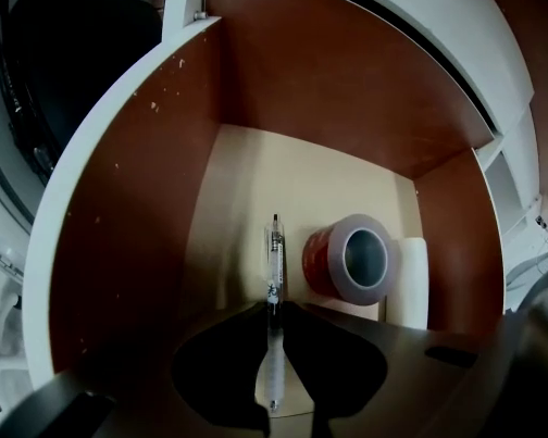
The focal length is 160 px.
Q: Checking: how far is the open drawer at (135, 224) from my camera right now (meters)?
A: Roughly 0.052 meters
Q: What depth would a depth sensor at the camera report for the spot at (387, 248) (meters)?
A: Roughly 0.106 meters
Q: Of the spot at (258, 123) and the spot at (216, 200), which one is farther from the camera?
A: The spot at (258, 123)
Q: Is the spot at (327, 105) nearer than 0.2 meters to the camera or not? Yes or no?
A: Yes
